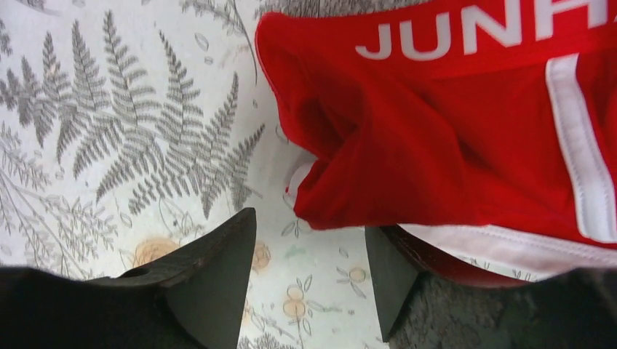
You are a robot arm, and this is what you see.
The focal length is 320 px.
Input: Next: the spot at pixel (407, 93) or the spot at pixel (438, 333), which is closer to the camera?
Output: spot at pixel (438, 333)
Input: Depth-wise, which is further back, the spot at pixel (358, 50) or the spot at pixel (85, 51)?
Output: spot at pixel (85, 51)
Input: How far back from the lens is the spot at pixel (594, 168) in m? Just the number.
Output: 0.119
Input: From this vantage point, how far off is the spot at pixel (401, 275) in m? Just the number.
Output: 0.086
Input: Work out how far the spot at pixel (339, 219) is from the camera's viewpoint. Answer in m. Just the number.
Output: 0.129
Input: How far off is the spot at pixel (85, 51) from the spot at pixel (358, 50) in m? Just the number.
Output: 0.140
